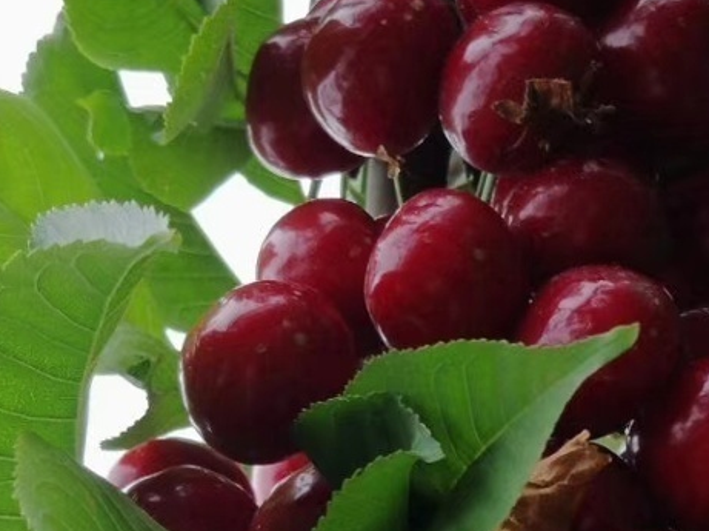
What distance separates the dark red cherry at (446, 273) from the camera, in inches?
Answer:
Approximately 15.2 in.
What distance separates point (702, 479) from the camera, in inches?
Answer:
Approximately 15.0 in.
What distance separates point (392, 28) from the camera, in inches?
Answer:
Approximately 16.5 in.
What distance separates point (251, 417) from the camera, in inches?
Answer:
Approximately 15.3 in.
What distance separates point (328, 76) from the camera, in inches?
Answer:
Approximately 16.5 in.
